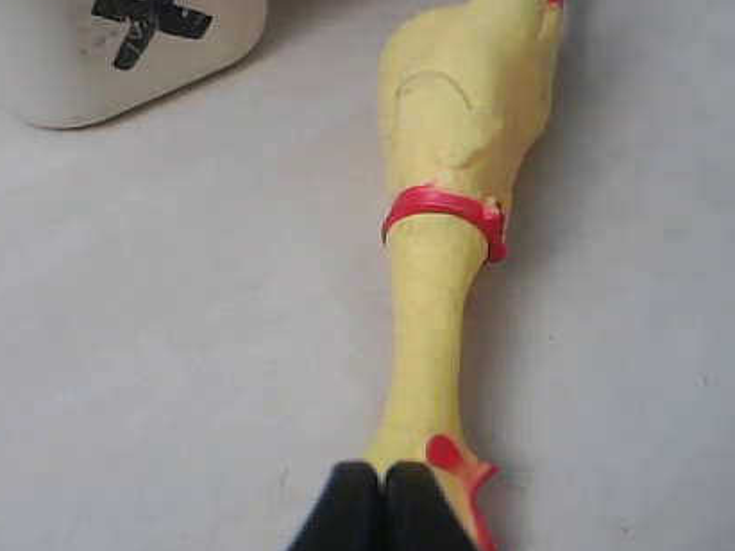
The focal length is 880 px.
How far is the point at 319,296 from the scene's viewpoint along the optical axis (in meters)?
0.391

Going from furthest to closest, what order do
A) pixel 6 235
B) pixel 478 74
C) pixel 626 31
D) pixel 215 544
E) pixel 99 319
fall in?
1. pixel 626 31
2. pixel 6 235
3. pixel 99 319
4. pixel 478 74
5. pixel 215 544

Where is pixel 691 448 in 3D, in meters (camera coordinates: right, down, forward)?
(0.127, 0.068, 0.344)

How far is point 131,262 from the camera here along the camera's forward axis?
40.4 cm

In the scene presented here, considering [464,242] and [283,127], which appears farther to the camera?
[283,127]

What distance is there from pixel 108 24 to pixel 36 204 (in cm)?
9.2

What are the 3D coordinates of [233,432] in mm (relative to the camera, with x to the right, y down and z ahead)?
(-53, 62, 350)

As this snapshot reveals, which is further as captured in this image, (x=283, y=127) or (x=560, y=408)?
(x=283, y=127)

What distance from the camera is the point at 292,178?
0.435m

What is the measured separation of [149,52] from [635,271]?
0.256 m

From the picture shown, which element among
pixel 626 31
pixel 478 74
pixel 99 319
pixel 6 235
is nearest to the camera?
pixel 478 74

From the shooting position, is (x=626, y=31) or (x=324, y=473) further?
(x=626, y=31)

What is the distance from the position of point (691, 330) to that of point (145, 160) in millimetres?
271

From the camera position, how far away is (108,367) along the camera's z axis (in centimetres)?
36.9

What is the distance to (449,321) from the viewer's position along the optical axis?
0.327 m

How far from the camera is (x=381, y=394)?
1.180ft

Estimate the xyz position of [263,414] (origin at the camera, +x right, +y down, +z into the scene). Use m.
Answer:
(-0.042, 0.056, 0.355)

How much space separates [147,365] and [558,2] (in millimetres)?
255

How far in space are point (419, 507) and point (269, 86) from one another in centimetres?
40.2

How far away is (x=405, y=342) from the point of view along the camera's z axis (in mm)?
328

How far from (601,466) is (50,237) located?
26.5 cm

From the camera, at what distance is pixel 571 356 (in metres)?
0.371

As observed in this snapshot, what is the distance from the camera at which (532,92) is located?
1.269 ft
